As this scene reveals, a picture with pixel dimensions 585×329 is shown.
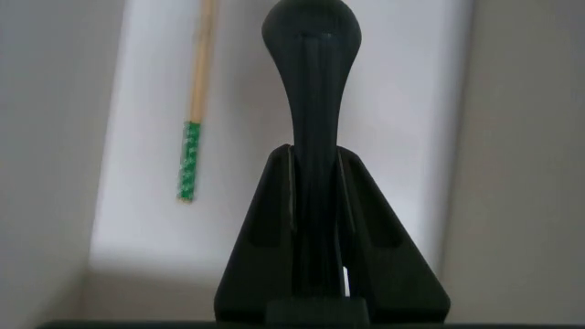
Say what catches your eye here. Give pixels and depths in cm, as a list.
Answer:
- chopsticks (195, 119): 28.3 cm
- drawer floor (393, 137): 29.4 cm

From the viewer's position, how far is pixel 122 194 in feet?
0.92

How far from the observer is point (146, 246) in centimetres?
28.5

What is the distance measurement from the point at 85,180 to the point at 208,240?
120 millimetres

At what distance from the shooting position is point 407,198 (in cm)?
29.0

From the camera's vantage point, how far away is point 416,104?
295 mm

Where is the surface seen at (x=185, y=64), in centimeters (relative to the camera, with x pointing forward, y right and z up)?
(28.5, -10.1, 9.4)

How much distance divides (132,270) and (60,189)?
4.02 inches

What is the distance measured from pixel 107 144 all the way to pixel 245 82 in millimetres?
142

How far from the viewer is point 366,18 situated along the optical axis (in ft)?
0.94

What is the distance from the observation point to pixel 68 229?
24.9 centimetres

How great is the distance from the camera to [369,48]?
0.965 feet

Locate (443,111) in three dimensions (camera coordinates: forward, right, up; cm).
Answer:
(28.7, 14.7, 5.0)

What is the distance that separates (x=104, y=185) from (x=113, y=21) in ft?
0.49

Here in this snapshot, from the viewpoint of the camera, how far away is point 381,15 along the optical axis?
0.29 meters
